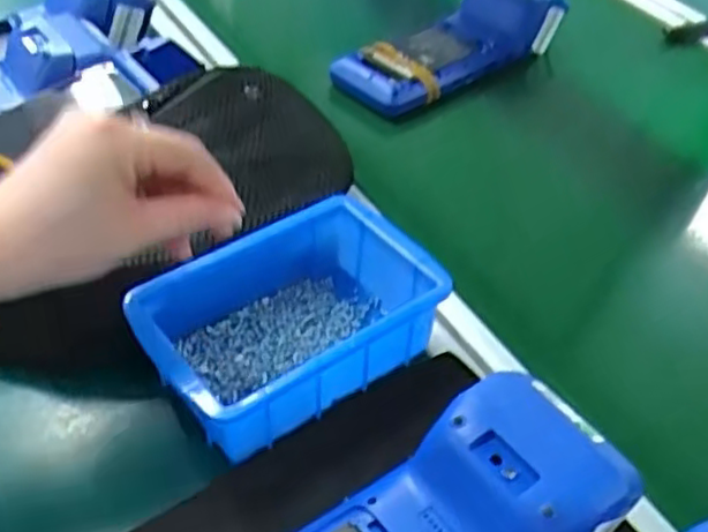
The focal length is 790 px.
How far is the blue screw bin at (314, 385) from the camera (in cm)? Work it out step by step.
Opposite edges: (169, 386), (414, 240)
True span ≈ 15.3 cm
Span in the image = √((414 − 169)² + (386 − 240)²) = 285 px
Depth = focal length × true span / span in the image = 790 × 15.3 / 285 = 42.4 cm
